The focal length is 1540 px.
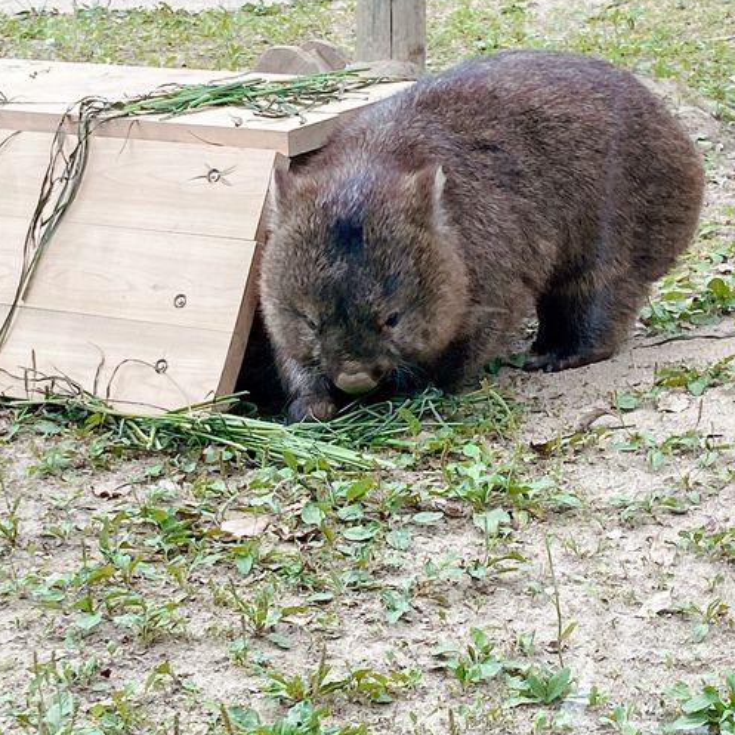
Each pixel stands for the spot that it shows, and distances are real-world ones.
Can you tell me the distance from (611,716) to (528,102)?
8.38 ft

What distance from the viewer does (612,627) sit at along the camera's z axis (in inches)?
125

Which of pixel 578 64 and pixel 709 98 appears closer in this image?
pixel 578 64

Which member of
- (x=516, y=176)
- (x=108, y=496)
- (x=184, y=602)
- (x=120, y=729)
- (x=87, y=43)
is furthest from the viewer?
(x=87, y=43)

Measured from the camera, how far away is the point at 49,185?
4.84 m

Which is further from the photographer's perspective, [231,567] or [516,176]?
[516,176]

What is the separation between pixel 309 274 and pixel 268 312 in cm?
21

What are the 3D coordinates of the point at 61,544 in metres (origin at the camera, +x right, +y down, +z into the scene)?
(-0.73, 0.42, 3.68)

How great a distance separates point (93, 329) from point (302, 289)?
2.46 feet

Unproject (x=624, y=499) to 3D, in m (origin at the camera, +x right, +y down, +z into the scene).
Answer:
(0.63, 0.32, 3.77)

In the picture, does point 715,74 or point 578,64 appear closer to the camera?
point 578,64

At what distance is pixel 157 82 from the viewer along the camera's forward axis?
543cm

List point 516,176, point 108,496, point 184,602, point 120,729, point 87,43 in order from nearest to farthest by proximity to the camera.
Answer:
point 120,729, point 184,602, point 108,496, point 516,176, point 87,43

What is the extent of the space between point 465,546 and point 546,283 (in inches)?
66.0

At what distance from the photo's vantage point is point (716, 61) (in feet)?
27.4

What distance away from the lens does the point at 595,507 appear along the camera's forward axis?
3767 millimetres

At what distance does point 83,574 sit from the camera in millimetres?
3414

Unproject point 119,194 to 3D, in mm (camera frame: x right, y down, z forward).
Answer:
(-772, -537, 4792)

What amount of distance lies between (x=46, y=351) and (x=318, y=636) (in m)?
1.86

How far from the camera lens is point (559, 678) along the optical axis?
293cm

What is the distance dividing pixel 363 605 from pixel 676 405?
1431 mm

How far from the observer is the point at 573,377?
489 centimetres

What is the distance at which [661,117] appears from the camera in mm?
5133
